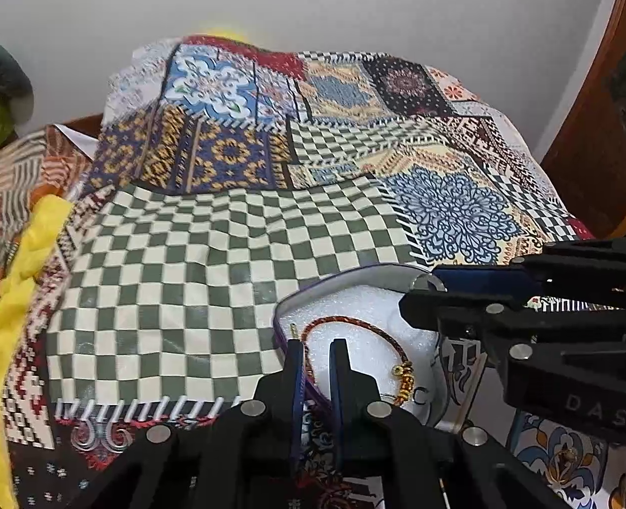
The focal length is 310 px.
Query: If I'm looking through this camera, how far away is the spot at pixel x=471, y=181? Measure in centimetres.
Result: about 28.6 cm
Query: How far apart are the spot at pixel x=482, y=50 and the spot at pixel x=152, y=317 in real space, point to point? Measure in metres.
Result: about 1.710 m
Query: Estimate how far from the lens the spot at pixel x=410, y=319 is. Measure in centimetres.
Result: about 13.4 cm
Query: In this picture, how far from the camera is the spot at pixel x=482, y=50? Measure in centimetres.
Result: about 111.8 cm
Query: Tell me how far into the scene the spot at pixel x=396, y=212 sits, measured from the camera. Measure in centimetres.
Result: about 24.2 cm
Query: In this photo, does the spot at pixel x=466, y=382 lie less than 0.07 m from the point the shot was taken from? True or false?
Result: false
